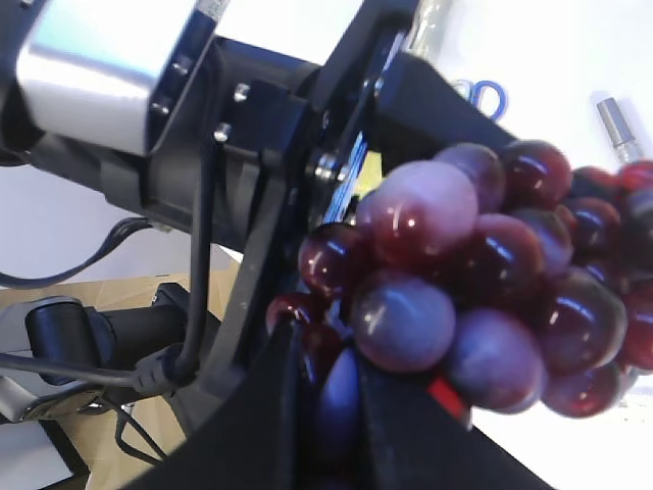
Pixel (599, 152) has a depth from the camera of 14.0in.
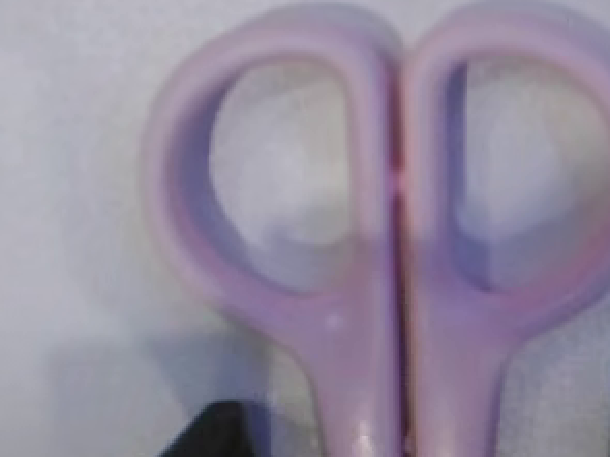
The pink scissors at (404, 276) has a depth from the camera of 4.3in.
